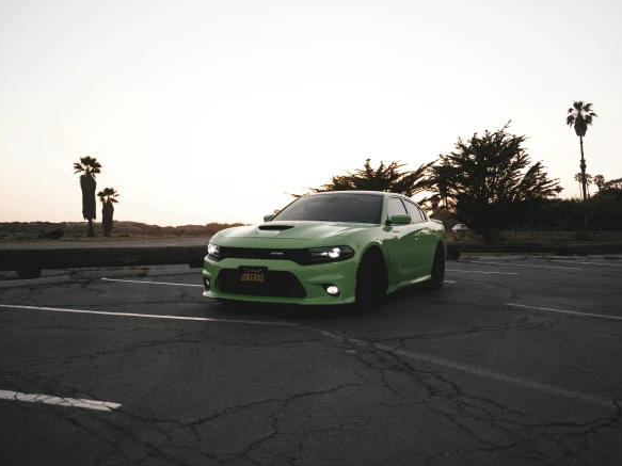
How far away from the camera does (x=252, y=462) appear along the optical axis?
2.69 m

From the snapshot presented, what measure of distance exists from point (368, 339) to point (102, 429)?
9.50 feet

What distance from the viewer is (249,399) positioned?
11.9 feet

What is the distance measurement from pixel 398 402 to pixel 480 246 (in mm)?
16480

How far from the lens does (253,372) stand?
14.0 ft

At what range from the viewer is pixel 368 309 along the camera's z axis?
702 cm

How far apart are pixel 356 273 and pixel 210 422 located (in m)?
3.65

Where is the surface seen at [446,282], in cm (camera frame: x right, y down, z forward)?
(264, 96, 1083)

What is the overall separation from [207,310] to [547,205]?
3054 centimetres

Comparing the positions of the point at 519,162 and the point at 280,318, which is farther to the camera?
the point at 519,162

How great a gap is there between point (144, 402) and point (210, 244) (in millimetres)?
3647

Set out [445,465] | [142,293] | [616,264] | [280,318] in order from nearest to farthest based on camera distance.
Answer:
[445,465], [280,318], [142,293], [616,264]

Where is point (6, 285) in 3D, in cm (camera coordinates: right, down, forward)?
(-506, 87, 973)

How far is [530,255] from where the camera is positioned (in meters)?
22.4

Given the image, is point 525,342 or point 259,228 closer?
point 525,342

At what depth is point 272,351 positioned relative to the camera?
195 inches

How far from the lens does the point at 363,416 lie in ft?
10.9

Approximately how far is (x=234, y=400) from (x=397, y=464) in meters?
1.31

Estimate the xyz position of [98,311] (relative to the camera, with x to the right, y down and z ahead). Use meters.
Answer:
(-2.59, 0.96, 7.07)

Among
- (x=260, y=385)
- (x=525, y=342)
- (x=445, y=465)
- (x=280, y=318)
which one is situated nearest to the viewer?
(x=445, y=465)

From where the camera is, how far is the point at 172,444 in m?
2.91

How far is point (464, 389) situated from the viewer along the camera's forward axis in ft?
12.5

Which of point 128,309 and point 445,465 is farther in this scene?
point 128,309
